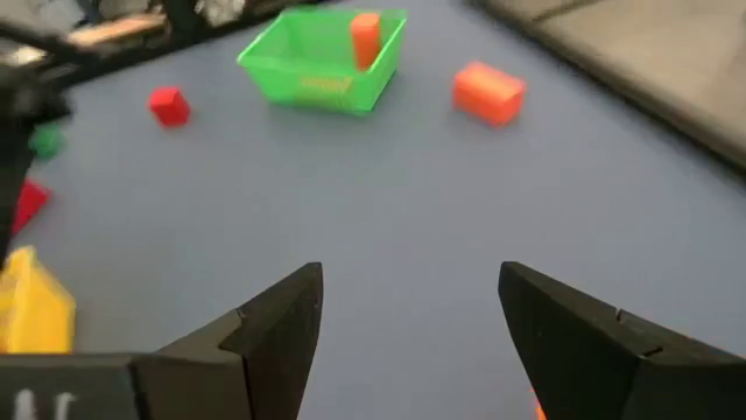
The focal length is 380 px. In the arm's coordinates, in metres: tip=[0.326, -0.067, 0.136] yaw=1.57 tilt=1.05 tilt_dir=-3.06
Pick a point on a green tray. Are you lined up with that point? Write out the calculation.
Green tray: pixel (324, 57)
Spot straight below the gripper: (430, 395)
Error right in the image ≈ -0.092 m
Error up in the image ≈ 0.374 m
Image right, in the arm's axes = (cos(yaw), sin(yaw)) = (cos(1.57), sin(1.57)) = (0.001, 1.000)
Image up, in the arm's axes = (-sin(yaw), cos(yaw)) = (-1.000, 0.001)
Move = error right × image right + error up × image up = -0.092 × (0.001, 1.000) + 0.374 × (-1.000, 0.001) = (-0.374, -0.092) m
New position = tip + move = (0.326, -0.067) + (-0.374, -0.092) = (-0.048, -0.159) m
Distance to move = √((-0.374)² + (-0.092)²) = 0.385 m
Lined up (within 0.02 m)? 0.385 ≥ 0.02, so no
